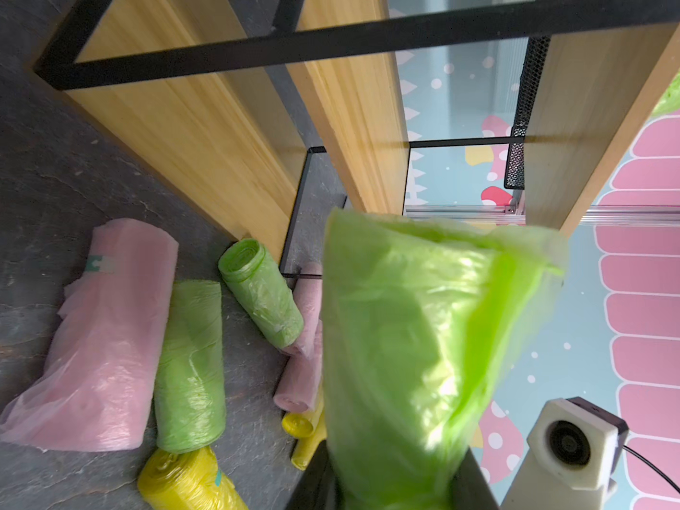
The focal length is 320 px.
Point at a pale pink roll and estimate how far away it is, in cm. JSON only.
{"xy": [296, 394], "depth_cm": 45.1}
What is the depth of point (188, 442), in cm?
26.7
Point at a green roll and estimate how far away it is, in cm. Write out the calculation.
Pixel: (190, 410)
Opposite edges: (184, 280), (191, 450)
Size in pixels = sqrt((191 - 184)^2 + (450 - 280)^2) = 170 px
Actual size: about 13.4 cm
Depth = focal length * actual size / size in pixels = 320 * 13.4 / 170 = 25.2 cm
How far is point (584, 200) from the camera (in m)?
0.224
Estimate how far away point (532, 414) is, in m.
0.735
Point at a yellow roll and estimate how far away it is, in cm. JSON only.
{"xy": [184, 486], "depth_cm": 26.2}
